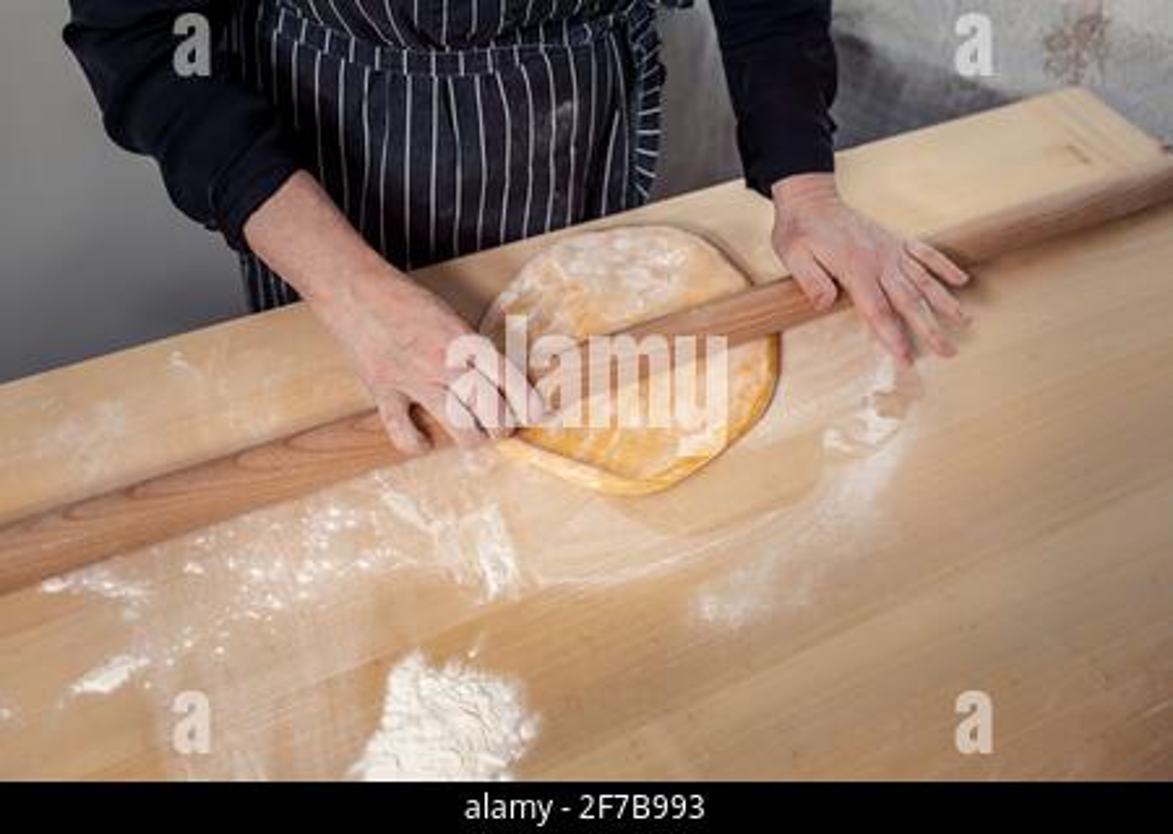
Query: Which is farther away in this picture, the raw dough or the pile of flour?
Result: The raw dough.
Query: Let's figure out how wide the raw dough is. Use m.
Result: 0.24 metres.
